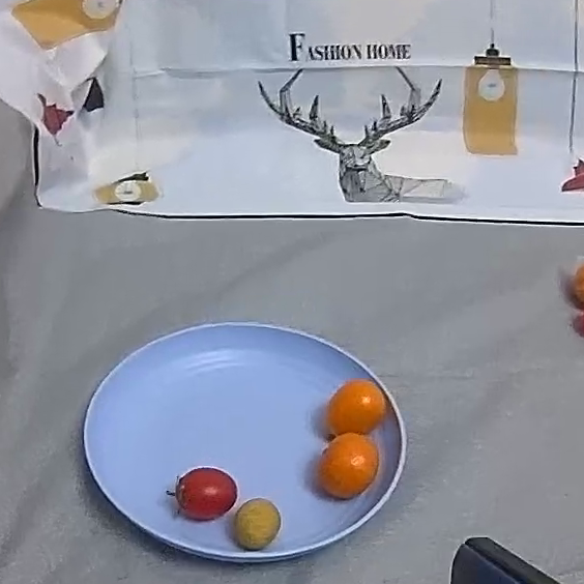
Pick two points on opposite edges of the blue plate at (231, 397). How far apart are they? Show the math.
Actual span ≈ 19.6 cm
Opposite edges: (85, 442), (404, 442)
Apparent span = 404 - 85 = 319 px
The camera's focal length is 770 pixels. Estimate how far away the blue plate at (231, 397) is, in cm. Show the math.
Distance from the camera = focal length · actual span / apparent span = 770 · 19.6 / 319 = 47.3 cm
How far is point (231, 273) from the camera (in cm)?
62.9
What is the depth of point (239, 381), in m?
0.524
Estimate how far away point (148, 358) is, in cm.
52.0
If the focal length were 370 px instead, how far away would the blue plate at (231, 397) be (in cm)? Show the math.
Distance from the camera = focal length · actual span / apparent span = 370 · 19.6 / 319 = 22.7 cm
